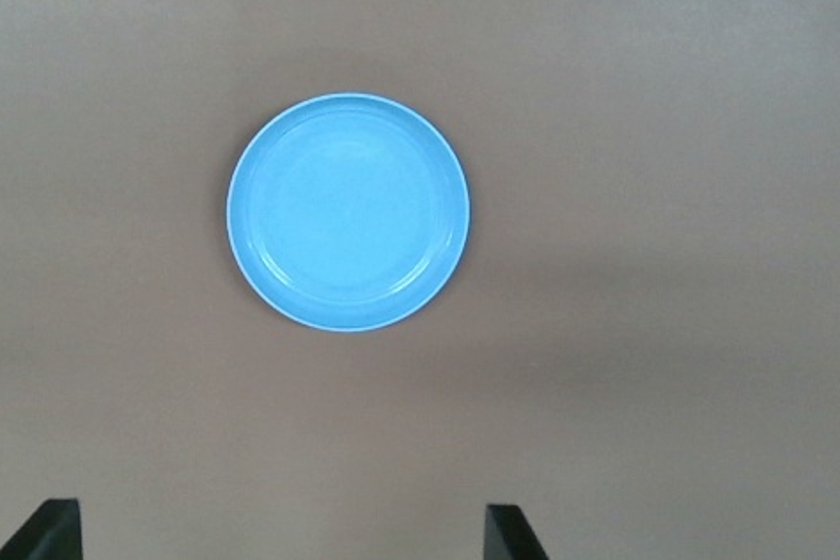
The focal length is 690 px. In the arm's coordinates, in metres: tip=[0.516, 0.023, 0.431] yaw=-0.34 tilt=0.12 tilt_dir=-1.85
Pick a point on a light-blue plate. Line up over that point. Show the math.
Light-blue plate: pixel (348, 197)
Where the gripper would land: (311, 218)
Offset right in the image ~ 0.031 m
Offset up in the image ~ 0.017 m
Image right, in the arm's axes = (cos(yaw), sin(yaw)) = (cos(-0.34), sin(-0.34)) = (0.943, -0.333)
Image up, in the arm's axes = (-sin(yaw), cos(yaw)) = (0.333, 0.943)
Move = offset right * image right + offset up * image up = 0.031 * (0.943, -0.333) + 0.017 * (0.333, 0.943) = (0.035, 0.006) m
New position = tip + move = (0.516, 0.023) + (0.035, 0.006) = (0.551, 0.029) m
Distance to move = sqrt(0.035**2 + 0.006**2) = 0.036 m
Lined up before moving (within 0.02 m)? 0.036 >= 0.02, so no
